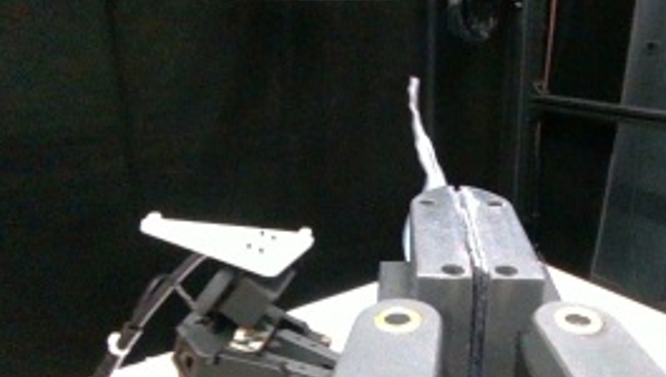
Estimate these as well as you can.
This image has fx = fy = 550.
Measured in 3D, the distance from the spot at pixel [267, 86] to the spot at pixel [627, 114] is 79 centimetres.
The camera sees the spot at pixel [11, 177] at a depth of 99 centimetres.
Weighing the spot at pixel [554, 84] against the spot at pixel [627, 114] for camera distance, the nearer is the spot at pixel [627, 114].
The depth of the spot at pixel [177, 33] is 106 centimetres.
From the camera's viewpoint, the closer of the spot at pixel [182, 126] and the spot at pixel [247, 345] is the spot at pixel [247, 345].
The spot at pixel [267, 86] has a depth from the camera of 115 centimetres.
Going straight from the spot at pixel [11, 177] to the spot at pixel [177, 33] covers 37 centimetres.
